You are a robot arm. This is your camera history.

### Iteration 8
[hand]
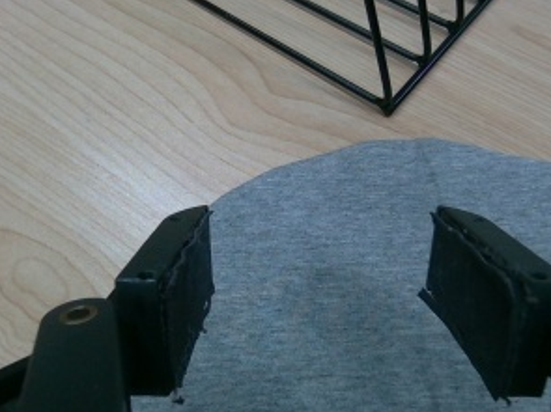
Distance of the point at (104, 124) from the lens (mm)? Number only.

177

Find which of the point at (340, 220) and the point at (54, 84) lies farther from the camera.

point at (54, 84)

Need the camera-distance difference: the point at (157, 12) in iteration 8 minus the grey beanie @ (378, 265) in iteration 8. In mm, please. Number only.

69


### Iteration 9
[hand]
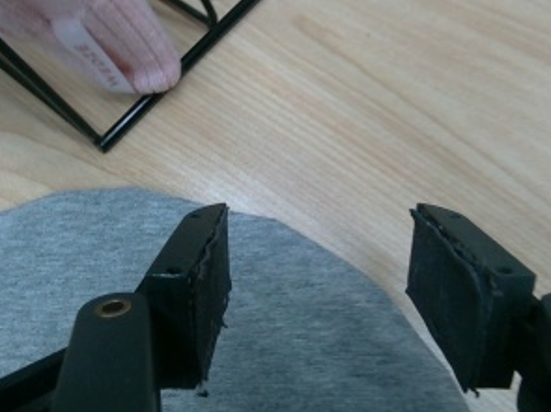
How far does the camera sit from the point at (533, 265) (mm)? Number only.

129

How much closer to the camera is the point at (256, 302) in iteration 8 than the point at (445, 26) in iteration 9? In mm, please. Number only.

23


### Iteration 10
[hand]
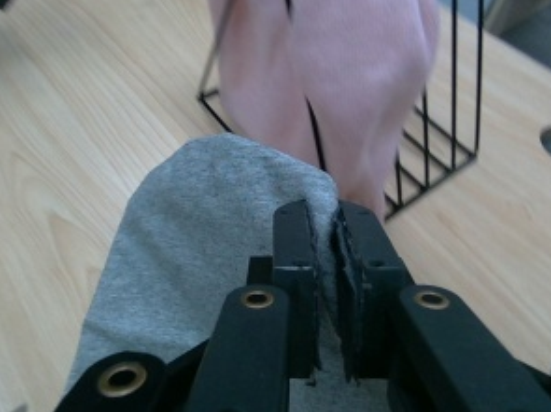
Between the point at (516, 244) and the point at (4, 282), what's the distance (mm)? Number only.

356

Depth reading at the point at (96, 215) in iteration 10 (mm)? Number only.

295

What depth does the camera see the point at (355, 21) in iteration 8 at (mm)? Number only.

203


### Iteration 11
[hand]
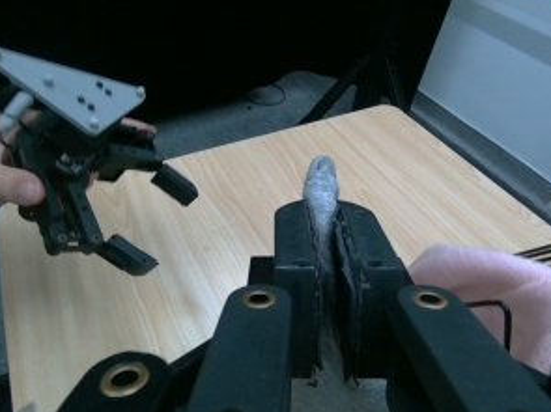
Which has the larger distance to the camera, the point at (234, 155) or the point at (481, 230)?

point at (234, 155)


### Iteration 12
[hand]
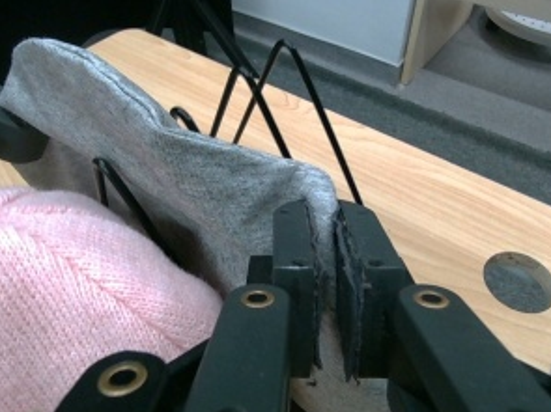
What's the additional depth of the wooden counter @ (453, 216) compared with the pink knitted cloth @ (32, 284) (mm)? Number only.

231

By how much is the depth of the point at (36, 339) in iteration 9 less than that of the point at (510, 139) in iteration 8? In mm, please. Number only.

45

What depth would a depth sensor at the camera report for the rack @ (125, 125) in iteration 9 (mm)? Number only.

148

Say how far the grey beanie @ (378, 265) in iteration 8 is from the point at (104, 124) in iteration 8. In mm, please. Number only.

128

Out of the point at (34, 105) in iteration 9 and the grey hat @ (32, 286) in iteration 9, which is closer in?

grey hat @ (32, 286) in iteration 9

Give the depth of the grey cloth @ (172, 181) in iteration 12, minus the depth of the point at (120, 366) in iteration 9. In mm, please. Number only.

76

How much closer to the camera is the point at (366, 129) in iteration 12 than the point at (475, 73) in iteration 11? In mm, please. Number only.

1130

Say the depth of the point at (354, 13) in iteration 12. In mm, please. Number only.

1354

